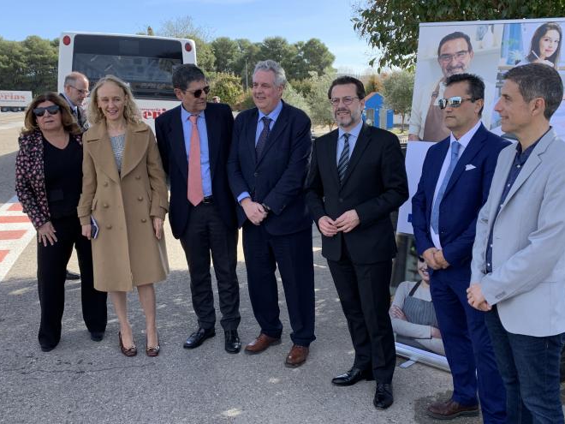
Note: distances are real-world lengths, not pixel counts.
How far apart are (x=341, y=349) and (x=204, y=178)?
5.71 ft

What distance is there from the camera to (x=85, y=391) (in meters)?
3.34

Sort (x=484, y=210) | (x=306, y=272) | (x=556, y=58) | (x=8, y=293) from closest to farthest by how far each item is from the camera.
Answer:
1. (x=484, y=210)
2. (x=556, y=58)
3. (x=306, y=272)
4. (x=8, y=293)

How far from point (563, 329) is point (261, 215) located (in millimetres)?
2050

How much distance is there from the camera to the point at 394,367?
3.20 metres

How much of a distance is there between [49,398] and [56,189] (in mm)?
1486

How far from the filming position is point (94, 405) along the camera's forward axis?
3166 mm

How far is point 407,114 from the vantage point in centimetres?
4403

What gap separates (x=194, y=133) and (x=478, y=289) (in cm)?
244

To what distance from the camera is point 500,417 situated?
261 cm

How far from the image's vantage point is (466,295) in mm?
2716

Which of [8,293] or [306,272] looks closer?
[306,272]

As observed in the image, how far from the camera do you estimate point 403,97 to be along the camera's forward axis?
1539 inches

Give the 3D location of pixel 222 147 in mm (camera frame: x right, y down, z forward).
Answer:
(-468, -499, 3845)

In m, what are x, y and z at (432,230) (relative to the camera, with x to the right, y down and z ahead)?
(0.89, 0.11, 2.90)

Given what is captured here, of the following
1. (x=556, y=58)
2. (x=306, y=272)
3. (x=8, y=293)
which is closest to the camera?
(x=556, y=58)

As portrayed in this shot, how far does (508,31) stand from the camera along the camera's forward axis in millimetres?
3295

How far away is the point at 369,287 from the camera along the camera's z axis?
3.11 meters

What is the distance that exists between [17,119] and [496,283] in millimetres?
53581

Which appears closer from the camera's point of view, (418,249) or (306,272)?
(418,249)

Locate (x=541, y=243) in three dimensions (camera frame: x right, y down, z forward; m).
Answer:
(1.01, 0.12, 1.91)

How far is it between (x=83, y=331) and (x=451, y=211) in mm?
3278

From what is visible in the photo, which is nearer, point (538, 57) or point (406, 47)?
point (538, 57)
